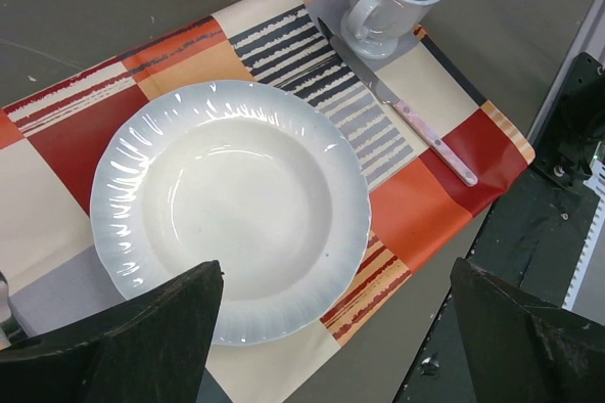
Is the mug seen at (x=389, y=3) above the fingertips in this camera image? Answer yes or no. Yes.
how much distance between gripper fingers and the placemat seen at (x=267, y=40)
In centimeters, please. About 31.0 cm from the placemat seen at (x=267, y=40).
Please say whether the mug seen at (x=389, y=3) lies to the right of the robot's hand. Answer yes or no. yes
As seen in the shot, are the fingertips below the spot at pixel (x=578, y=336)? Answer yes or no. No.
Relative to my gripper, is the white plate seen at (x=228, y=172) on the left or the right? Hmm, left.
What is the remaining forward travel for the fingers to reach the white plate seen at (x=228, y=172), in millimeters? 165 mm or so.
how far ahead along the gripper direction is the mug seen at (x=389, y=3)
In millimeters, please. 273 mm more.
